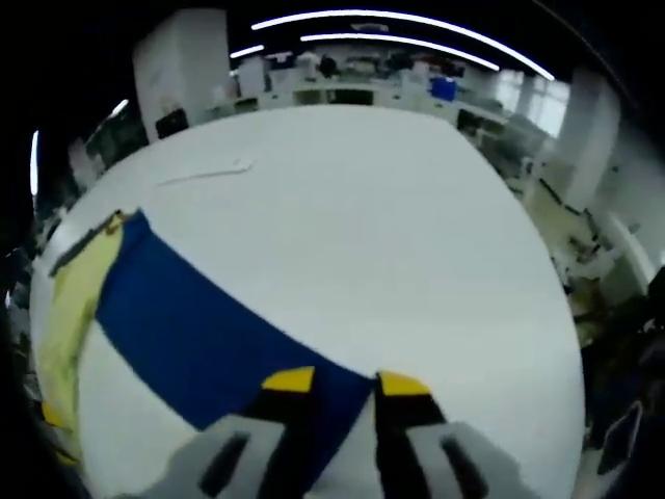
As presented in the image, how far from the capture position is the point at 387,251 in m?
0.192

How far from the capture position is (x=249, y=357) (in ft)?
0.419

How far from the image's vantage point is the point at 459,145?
1.387 feet

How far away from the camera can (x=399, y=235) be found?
0.673 feet

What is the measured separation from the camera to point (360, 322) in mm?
150

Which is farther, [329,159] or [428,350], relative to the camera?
[329,159]

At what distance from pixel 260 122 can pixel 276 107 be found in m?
1.644

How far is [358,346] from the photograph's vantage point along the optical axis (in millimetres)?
139

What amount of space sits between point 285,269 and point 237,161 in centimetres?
29.3

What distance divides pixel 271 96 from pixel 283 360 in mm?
2403

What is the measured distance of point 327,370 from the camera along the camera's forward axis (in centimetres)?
11.4

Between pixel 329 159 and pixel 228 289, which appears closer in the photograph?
pixel 228 289

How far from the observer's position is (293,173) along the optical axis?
0.288 metres

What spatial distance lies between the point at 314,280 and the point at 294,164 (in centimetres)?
22.6

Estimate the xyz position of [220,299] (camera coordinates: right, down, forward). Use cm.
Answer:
(-9.6, 2.4, 15.3)

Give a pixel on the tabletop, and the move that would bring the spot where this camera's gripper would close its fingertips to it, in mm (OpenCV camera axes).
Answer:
[396,239], offset (40, -84, 74)

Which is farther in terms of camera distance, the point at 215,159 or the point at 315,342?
the point at 215,159

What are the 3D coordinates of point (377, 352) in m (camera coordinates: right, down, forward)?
(0.023, 0.055, 0.136)
